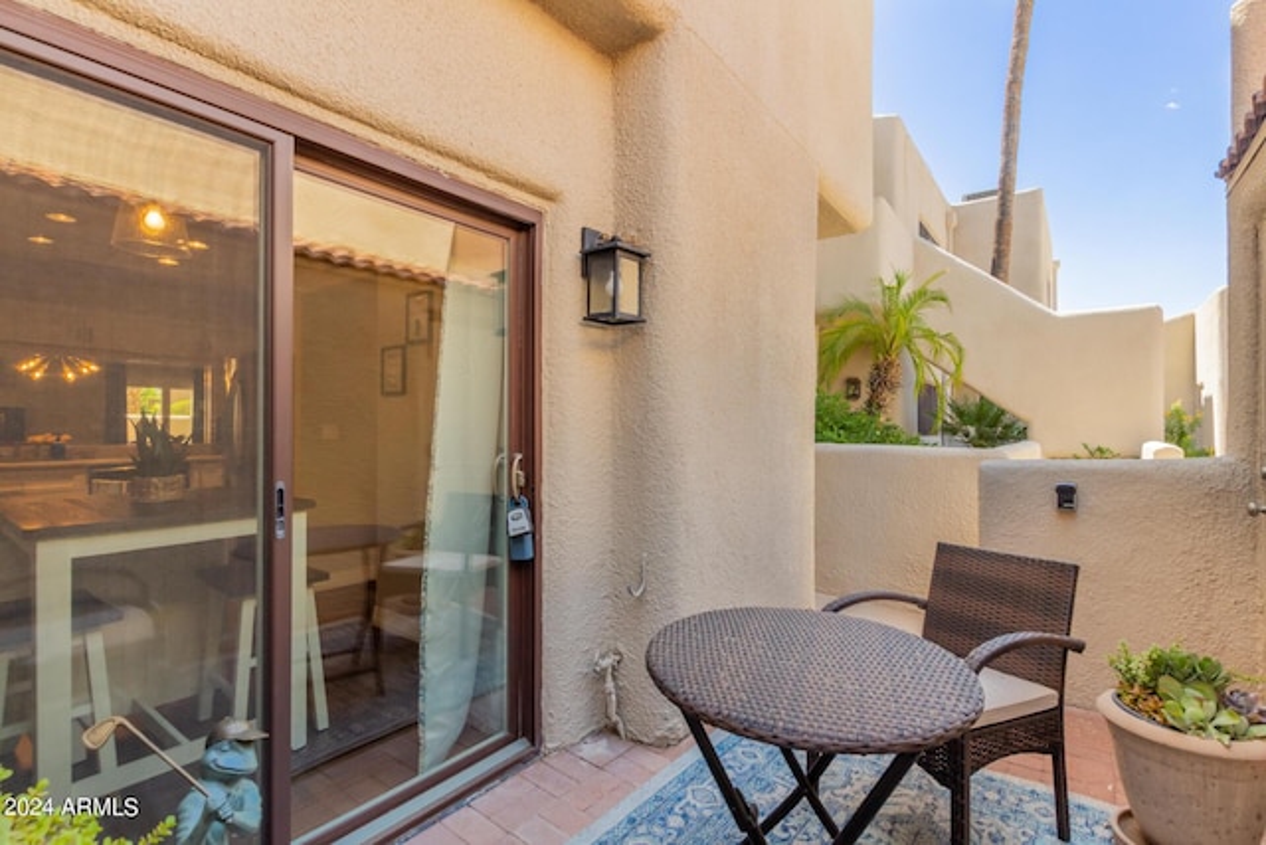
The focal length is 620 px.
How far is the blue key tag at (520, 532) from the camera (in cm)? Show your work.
Opposite edges: (518, 495), (522, 562)
Actual size ≈ 34.4 cm
Size in the image = √((522 - 518)² + (562 - 495)²) = 67 px
Depth = focal length × actual size / size in the image = 620 × 34.4 / 67 = 318.3 cm
